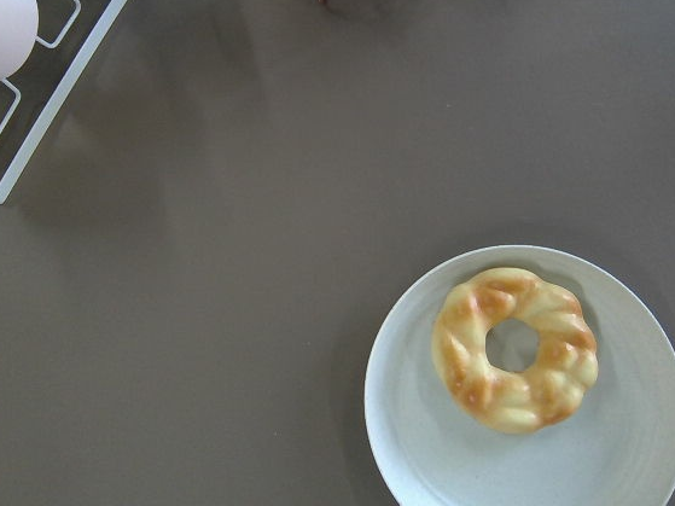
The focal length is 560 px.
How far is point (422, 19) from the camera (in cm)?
43.0
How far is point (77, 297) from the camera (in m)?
0.408
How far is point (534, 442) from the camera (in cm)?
35.2
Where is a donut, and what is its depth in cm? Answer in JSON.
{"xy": [515, 402], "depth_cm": 33.6}
